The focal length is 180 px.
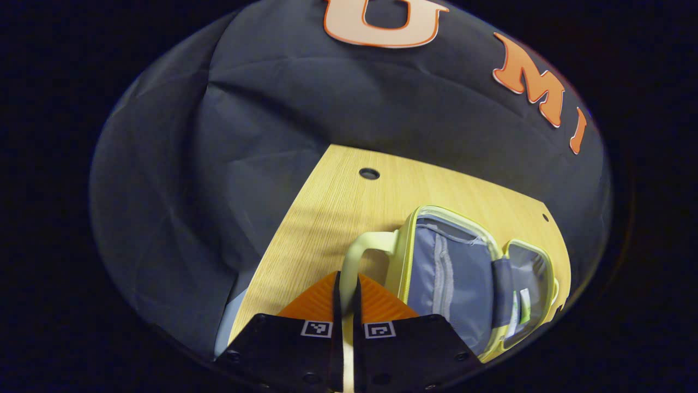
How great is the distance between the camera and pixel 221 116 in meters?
0.368

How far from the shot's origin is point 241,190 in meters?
0.552

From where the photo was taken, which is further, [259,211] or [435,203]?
[259,211]

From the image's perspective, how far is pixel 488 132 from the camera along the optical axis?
1.266 feet

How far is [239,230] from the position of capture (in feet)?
2.065

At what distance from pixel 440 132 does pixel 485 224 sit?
34.4 centimetres

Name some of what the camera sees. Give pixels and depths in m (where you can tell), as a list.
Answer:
- wooden table [338,207]: 0.373 m
- small pale-and-green packet [521,308]

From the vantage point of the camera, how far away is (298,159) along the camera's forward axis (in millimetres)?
585

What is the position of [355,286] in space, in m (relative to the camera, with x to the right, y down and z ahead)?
(0.006, 0.073, 0.117)

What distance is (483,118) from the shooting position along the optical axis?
1.155 ft

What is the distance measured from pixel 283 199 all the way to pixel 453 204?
0.588 metres

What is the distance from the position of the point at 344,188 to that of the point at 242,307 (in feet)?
1.182

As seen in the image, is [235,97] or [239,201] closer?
[235,97]

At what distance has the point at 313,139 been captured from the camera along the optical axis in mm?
551

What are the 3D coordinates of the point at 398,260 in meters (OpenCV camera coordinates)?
(0.058, 0.078, 0.185)

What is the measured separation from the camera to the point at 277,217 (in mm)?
672

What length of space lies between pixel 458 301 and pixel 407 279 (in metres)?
0.146

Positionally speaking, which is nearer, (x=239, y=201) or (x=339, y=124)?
(x=339, y=124)
